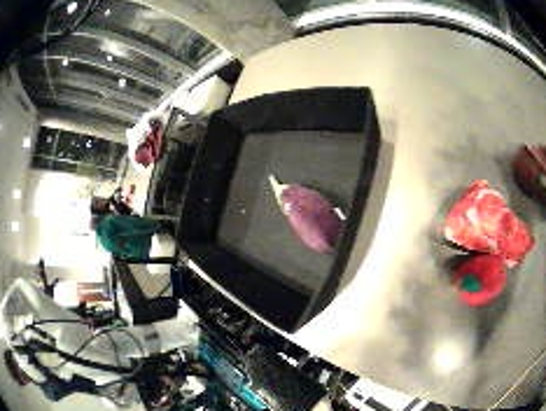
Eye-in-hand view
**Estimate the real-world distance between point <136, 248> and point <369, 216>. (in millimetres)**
2388

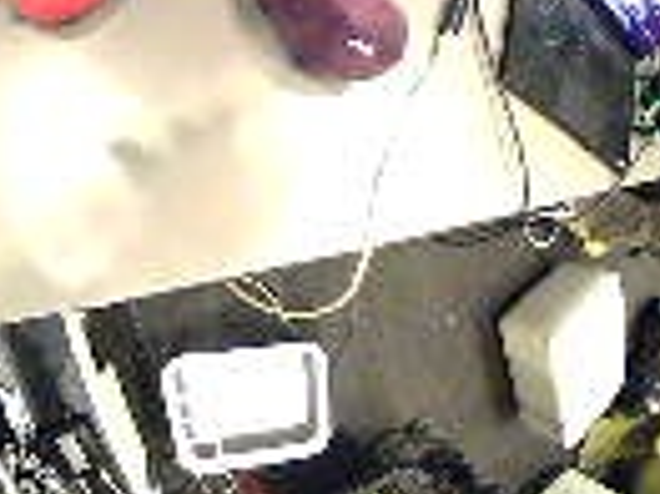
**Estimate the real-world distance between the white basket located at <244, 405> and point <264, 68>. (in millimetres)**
862

